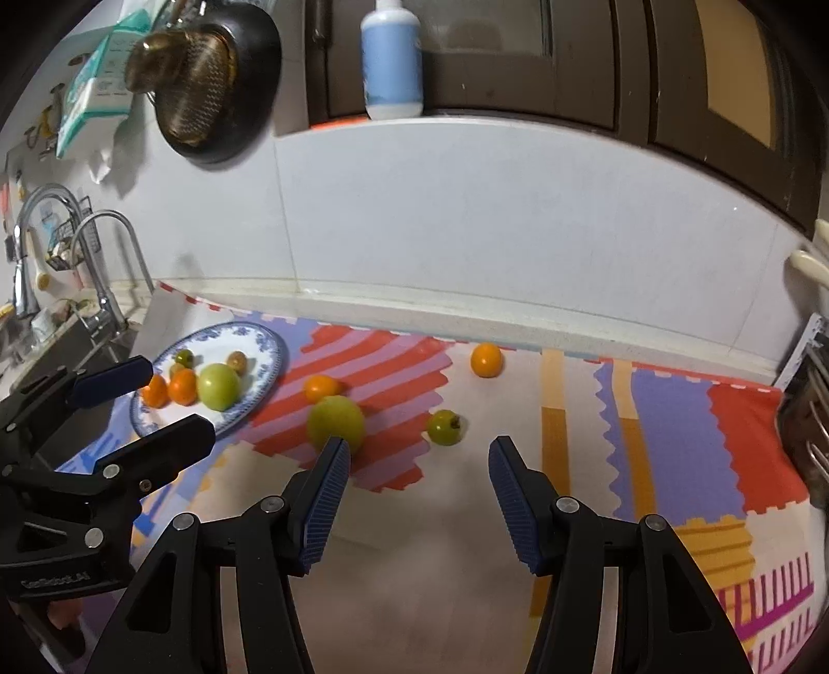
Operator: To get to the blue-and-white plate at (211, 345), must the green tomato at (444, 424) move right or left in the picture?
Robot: Left.
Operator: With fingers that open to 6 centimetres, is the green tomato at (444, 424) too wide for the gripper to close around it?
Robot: No.
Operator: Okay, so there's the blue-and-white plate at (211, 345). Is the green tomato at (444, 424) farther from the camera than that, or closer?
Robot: Closer.
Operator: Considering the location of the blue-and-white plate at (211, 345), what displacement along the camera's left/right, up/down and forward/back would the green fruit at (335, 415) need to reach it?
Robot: 22.2 centimetres to the left, then 6.1 centimetres up, then 13.8 centimetres forward.
